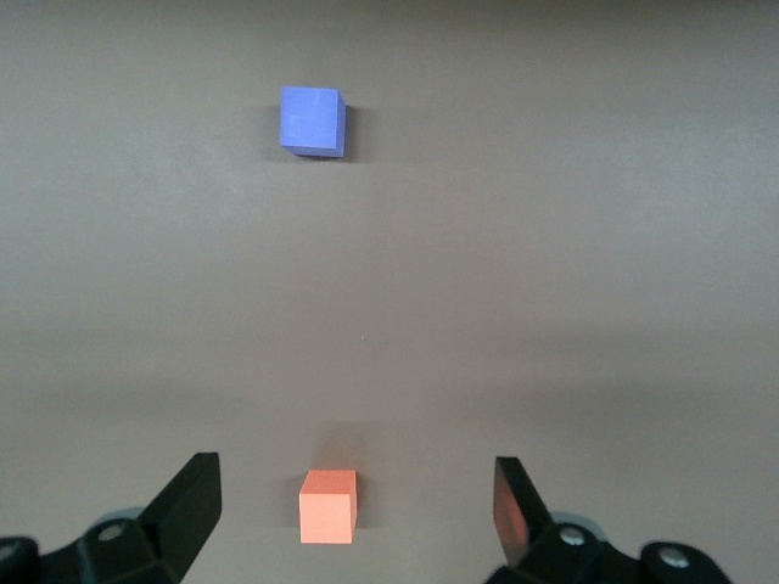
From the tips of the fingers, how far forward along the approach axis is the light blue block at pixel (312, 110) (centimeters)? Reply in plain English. The axial distance from the jaws to the light blue block at pixel (312, 110) is 34.9 centimeters.
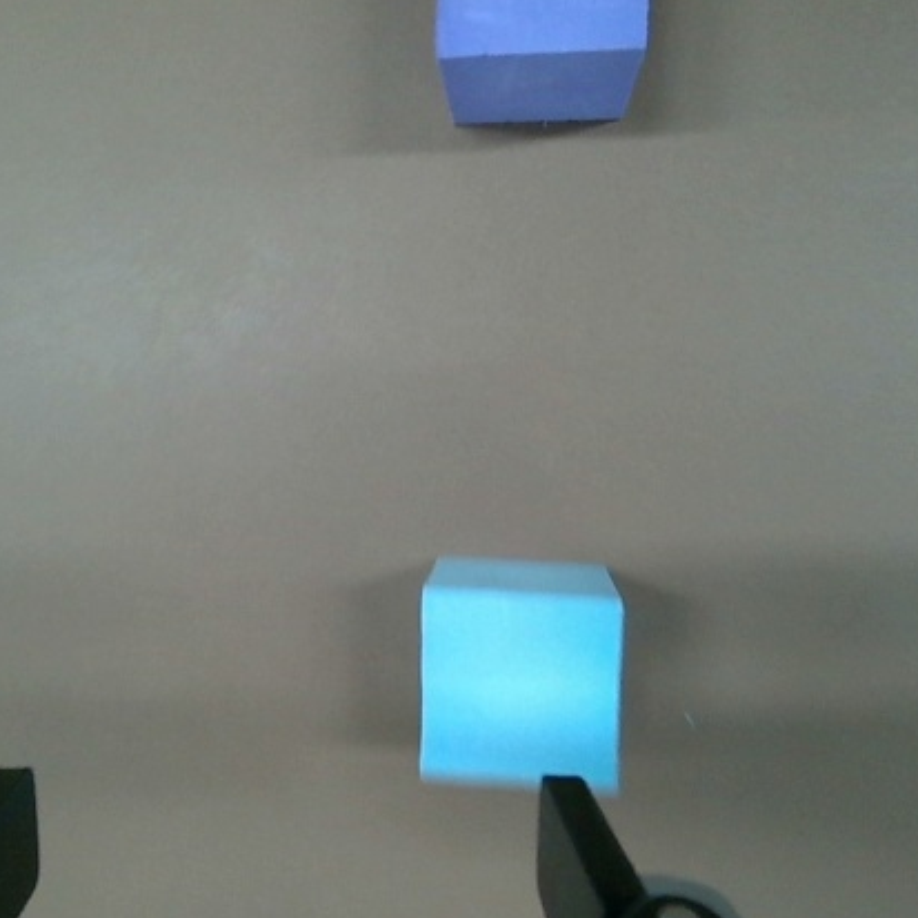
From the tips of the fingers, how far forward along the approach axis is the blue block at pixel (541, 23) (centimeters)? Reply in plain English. The axial distance from the jaws to the blue block at pixel (541, 23) is 10.4 centimeters.
